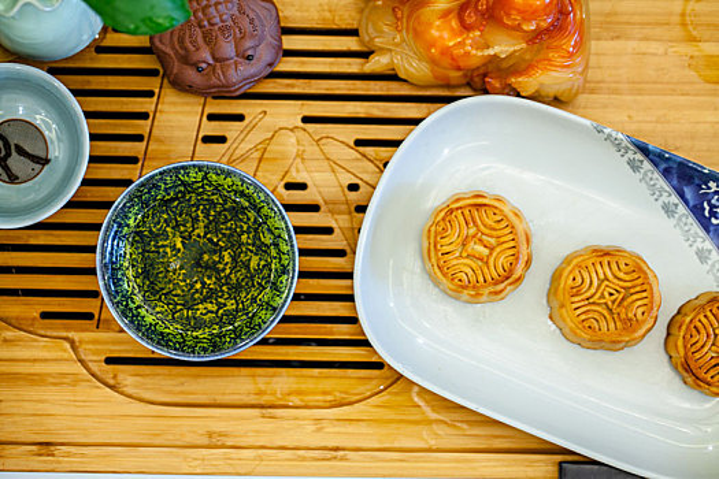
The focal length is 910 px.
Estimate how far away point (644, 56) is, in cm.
44.9
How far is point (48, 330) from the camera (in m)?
0.43
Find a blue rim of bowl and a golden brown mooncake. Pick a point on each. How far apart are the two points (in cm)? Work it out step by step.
Blue rim of bowl: at (104, 251), depth ≈ 40.0 cm
Golden brown mooncake: at (477, 247), depth ≈ 42.0 cm
Offset across the image ≈ 16.6 cm
Depth offset = 42.0 - 40.0 = 2.0 cm
Total distance = √(offset across the image² + depth offset²) = √(16.6² + 2.0²) = 16.7 cm
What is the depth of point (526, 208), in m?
0.44
